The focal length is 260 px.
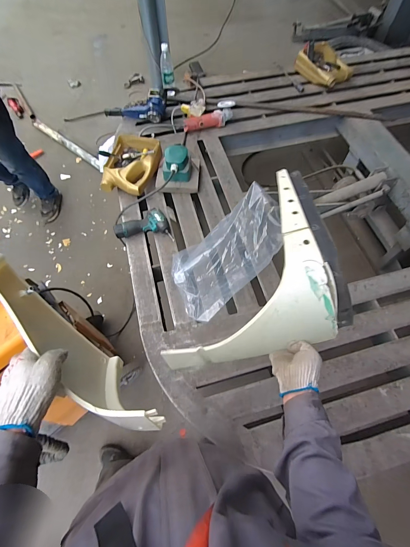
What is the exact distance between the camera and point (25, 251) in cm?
167.3

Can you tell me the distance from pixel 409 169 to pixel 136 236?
4.313 feet

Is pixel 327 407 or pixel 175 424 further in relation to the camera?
pixel 175 424

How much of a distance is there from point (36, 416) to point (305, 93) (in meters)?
1.85

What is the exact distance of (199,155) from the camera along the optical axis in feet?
4.29

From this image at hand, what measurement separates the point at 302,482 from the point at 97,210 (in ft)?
6.10

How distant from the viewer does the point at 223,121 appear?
136.7cm

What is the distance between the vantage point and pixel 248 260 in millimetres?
1020

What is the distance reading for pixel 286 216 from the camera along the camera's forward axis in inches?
21.80

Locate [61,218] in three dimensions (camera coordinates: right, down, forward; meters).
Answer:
(-0.962, -0.372, 1.771)

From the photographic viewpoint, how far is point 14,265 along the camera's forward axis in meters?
1.62

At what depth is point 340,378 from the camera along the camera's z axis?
841mm

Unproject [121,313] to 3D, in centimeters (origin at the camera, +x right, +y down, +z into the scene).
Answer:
(-46.6, 22.3, 147.1)

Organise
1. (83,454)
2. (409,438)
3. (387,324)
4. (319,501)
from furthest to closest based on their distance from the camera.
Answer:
1. (83,454)
2. (387,324)
3. (409,438)
4. (319,501)

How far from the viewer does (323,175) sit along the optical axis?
70.52 inches

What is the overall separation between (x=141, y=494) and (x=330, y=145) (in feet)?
6.79

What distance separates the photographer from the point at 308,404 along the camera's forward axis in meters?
0.45

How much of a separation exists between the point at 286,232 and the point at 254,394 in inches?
21.00

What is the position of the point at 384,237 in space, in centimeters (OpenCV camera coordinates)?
(98.7, -19.6, 145.1)

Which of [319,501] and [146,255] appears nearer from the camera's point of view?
[319,501]

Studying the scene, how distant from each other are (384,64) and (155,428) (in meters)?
2.33

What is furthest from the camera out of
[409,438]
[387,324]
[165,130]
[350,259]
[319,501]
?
[350,259]

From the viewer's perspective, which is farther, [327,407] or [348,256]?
[348,256]
